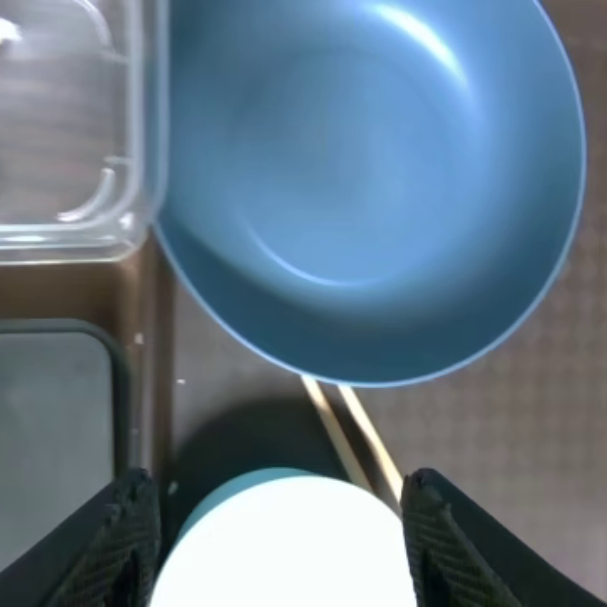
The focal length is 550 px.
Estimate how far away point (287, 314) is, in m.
0.26
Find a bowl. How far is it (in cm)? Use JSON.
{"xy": [371, 211], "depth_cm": 27.7}
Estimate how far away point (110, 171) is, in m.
0.24
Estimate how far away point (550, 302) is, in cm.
30.7
